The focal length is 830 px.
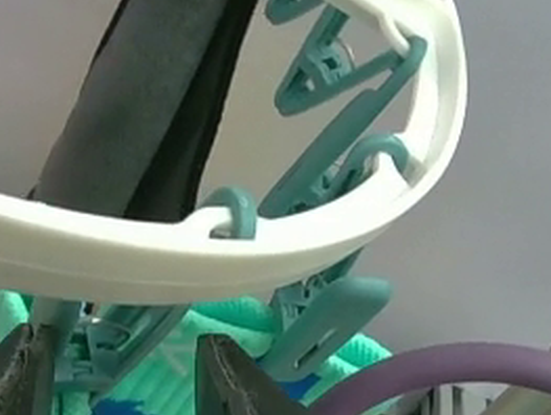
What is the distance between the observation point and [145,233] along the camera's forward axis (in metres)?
0.121

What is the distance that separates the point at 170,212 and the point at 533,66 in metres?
0.334

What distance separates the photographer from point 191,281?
0.417ft

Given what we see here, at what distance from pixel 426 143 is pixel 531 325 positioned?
0.472 m

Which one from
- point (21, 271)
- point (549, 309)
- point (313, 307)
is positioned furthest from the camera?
point (549, 309)

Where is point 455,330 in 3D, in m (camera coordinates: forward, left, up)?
(0.634, -0.131, -0.091)

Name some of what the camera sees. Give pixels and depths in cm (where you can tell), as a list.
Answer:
- purple cable (474, 374)
- teal peg (97, 332): 15.9 cm
- black sock (160, 59): 21.6 cm

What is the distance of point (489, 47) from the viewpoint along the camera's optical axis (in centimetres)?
49.7

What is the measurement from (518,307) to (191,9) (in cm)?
45.6

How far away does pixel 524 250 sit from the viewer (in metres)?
0.581

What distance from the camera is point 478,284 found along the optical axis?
60.4 cm

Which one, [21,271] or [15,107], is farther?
[15,107]

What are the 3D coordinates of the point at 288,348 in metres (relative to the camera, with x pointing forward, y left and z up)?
(0.186, -0.002, -0.032)

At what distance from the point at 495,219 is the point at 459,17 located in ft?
0.475

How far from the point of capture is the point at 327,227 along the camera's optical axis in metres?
0.146

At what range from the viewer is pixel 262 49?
0.510 meters

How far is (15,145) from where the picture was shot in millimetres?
575
